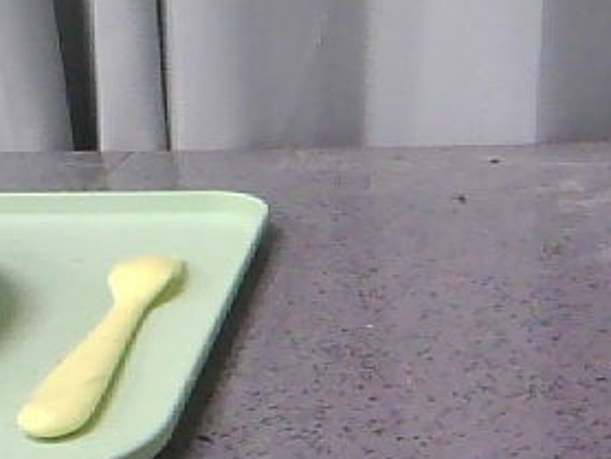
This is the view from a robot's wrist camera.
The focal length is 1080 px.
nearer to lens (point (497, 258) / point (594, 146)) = point (497, 258)
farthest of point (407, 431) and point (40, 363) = point (40, 363)
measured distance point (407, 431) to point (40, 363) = 14.3 cm
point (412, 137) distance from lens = 67.9 cm
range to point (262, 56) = 67.5 cm
